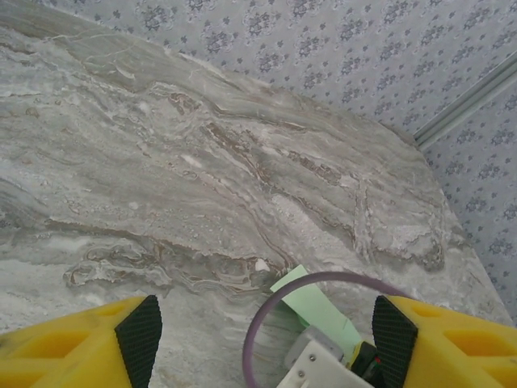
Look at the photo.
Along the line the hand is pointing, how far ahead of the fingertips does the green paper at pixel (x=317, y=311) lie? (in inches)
9.2

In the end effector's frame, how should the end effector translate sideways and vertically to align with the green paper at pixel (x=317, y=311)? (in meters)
0.066 to the right and 0.240 down

